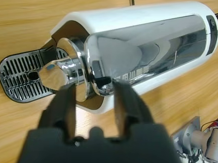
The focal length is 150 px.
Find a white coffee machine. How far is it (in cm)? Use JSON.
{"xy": [148, 38], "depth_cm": 14.0}
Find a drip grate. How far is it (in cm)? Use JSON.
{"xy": [24, 78], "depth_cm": 26.0}
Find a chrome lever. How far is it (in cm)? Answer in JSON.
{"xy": [77, 66], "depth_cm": 13.4}
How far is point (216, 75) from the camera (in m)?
0.69
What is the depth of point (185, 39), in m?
0.16
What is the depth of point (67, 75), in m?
0.13
